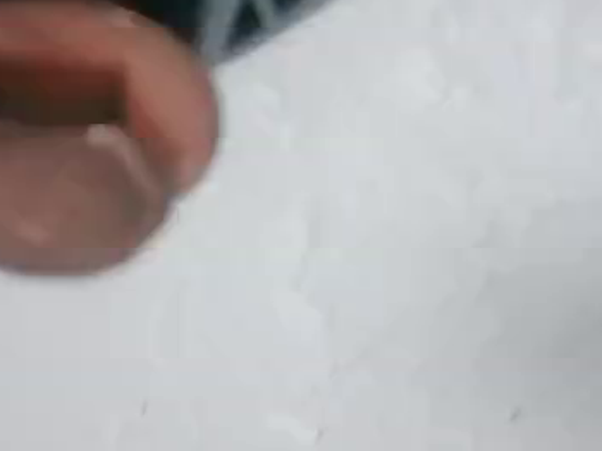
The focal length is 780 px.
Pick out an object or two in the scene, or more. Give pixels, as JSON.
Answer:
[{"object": "bolt", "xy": [54, 148]}]

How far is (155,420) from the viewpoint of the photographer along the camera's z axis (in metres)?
0.259

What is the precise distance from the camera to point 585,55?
30.8 centimetres

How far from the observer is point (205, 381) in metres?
0.265

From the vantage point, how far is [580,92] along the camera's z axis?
0.309 meters

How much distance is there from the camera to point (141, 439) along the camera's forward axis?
0.256 meters
